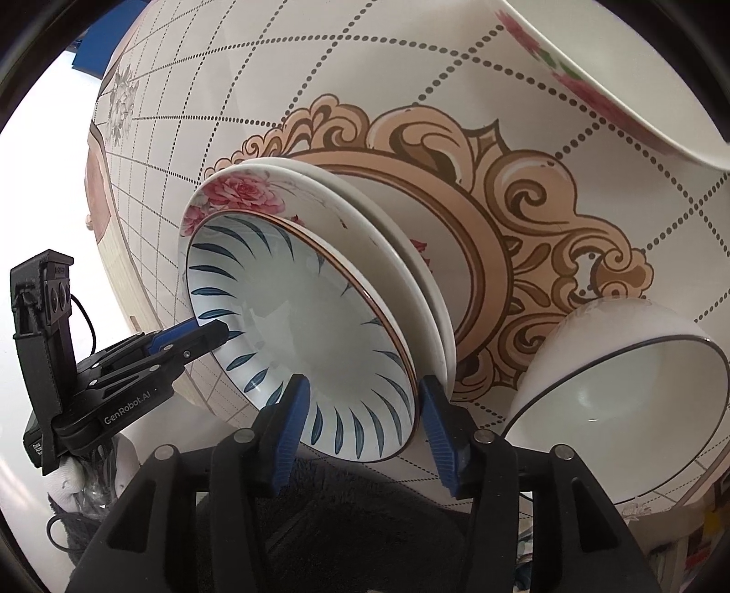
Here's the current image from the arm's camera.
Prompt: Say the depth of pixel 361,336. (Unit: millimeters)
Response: About 146 mm

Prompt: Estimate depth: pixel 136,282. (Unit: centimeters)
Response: About 39.7 cm

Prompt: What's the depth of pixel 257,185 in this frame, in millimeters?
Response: About 111 mm

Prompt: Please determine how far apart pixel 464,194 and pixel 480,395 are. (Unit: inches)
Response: About 4.6 in

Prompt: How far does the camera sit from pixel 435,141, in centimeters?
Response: About 10.2 cm

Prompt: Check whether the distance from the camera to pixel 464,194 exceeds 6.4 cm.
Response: Yes

